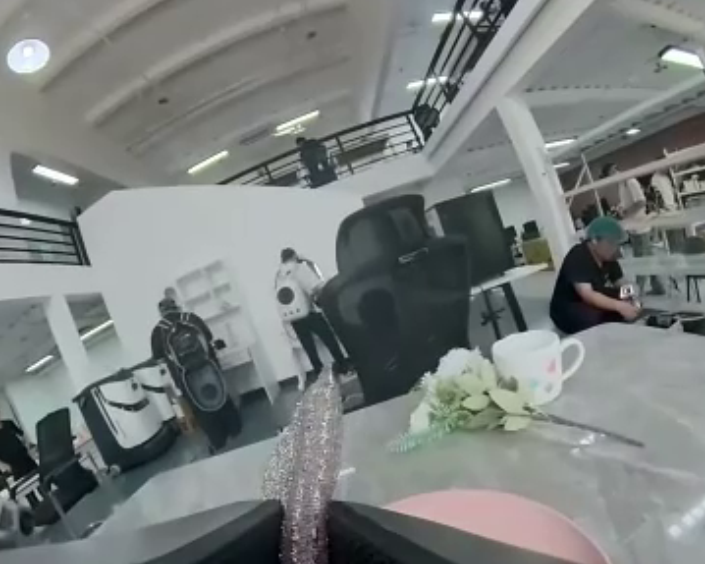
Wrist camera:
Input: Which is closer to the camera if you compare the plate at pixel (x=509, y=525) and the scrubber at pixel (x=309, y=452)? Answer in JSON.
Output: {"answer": "scrubber"}
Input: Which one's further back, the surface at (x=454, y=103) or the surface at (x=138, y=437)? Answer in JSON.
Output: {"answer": "surface at (x=454, y=103)"}
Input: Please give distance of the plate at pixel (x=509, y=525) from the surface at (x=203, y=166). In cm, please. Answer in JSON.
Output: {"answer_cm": 580}
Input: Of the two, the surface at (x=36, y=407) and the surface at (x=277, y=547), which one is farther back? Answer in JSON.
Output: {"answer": "surface at (x=36, y=407)"}
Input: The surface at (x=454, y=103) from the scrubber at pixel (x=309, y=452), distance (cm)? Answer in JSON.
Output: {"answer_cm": 450}
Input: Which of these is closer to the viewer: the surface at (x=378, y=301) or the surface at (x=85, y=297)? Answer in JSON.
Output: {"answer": "surface at (x=378, y=301)"}
